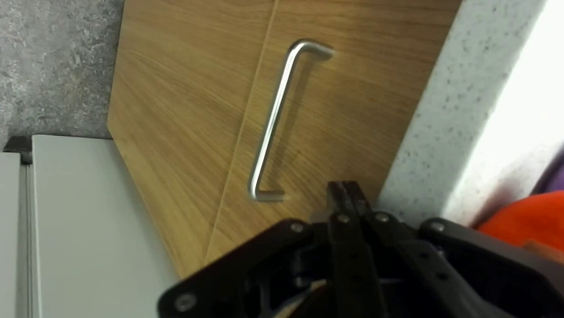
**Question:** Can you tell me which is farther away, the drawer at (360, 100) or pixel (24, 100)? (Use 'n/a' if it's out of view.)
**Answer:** Pixel (24, 100) is further.

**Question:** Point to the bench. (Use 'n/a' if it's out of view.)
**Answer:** (447, 132)

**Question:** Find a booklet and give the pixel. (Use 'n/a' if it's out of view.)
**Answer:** n/a

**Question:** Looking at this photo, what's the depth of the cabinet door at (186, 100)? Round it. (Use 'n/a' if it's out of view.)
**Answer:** It's roughly 40 cm from the lens.

